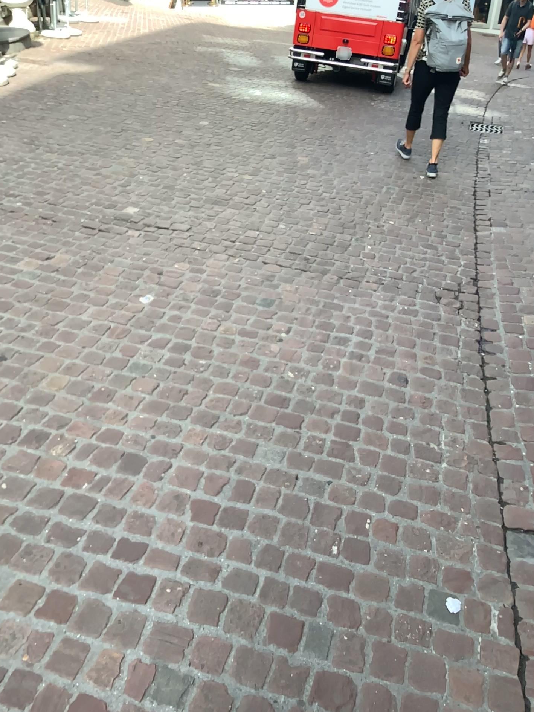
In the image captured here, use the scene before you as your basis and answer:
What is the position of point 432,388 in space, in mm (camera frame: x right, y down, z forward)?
(695, 140, 2548)

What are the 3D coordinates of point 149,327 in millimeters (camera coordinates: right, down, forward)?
(-538, -133, 2776)

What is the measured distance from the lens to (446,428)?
7.67ft

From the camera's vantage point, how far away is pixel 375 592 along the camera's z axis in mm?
1696

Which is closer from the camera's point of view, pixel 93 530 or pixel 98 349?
pixel 93 530

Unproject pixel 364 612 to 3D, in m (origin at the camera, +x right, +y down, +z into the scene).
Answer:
(0.26, 0.69, 1.64)

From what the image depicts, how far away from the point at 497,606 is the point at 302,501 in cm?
63

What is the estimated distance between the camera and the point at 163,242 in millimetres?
3570

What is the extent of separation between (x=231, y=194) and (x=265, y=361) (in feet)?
7.04

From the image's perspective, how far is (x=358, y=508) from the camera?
1.96 metres

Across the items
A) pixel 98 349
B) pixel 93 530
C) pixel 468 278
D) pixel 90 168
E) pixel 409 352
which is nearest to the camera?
pixel 93 530

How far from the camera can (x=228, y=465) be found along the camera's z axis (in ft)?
6.81

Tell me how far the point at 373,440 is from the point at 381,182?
321 cm

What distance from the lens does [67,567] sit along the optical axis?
169cm

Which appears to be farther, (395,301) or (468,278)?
(468,278)

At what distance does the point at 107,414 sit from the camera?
7.36 feet

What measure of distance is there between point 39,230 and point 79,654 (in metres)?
2.69

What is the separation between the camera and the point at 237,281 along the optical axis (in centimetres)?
323

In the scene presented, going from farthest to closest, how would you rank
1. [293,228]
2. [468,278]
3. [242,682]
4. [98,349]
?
[293,228] → [468,278] → [98,349] → [242,682]

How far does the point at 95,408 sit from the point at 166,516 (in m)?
0.60

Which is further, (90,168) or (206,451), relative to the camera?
(90,168)

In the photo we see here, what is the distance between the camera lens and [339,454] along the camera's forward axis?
2.17 metres

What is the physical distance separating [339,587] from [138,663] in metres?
0.57
